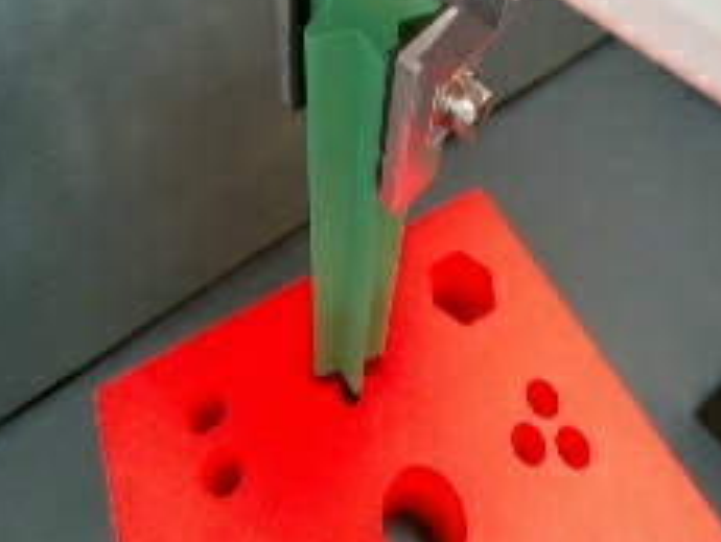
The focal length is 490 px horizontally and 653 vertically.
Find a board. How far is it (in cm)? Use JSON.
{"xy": [528, 499], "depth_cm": 21.0}
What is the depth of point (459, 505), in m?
0.21
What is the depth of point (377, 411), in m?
0.23
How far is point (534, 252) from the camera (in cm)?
33.9
